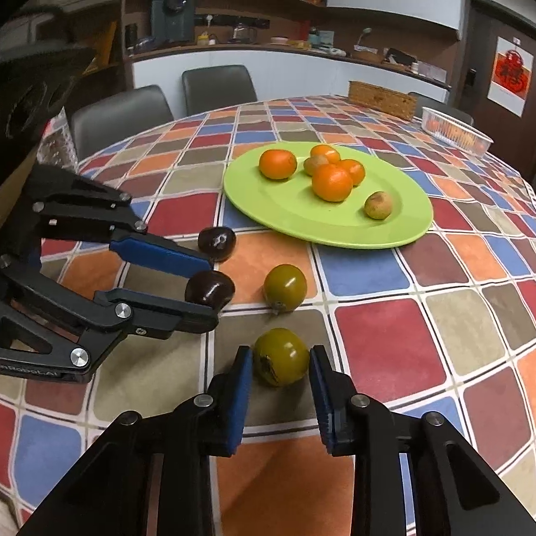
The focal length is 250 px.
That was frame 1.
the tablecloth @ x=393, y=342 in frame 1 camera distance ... 14.8 centimetres.
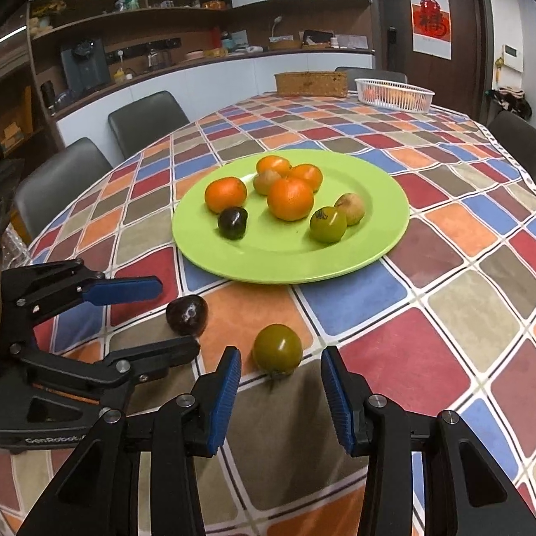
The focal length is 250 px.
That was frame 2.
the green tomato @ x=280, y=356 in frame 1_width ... 2.9 centimetres.
